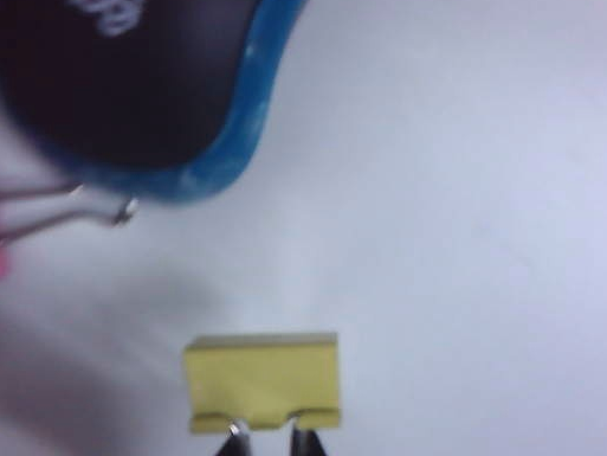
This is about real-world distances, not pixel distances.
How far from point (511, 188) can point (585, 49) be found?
0.03 metres

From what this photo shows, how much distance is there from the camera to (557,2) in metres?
0.12

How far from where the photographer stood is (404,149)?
0.12 meters

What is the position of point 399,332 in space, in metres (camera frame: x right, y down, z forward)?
(0.023, 0.025, 0.126)

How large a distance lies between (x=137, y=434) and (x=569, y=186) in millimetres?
116

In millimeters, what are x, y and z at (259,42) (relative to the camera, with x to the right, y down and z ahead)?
(-7, -31, 90)

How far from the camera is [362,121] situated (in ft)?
0.39

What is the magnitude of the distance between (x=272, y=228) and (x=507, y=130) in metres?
0.06

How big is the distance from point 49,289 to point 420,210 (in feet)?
0.28

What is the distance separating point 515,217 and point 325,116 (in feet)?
0.16

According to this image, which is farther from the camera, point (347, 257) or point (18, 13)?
point (347, 257)

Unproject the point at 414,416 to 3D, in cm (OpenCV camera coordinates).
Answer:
(2.7, 4.5, 12.8)

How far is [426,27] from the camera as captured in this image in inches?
4.62

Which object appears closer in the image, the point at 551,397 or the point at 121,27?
the point at 121,27

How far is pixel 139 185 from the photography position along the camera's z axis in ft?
0.33

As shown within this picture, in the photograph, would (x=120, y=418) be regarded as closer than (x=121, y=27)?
No

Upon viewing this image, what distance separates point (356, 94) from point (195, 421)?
0.07 metres

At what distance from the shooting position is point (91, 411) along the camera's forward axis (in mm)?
129

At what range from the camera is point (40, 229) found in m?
0.12

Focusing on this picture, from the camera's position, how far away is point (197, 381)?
99 mm

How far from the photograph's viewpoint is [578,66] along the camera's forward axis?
11.8cm
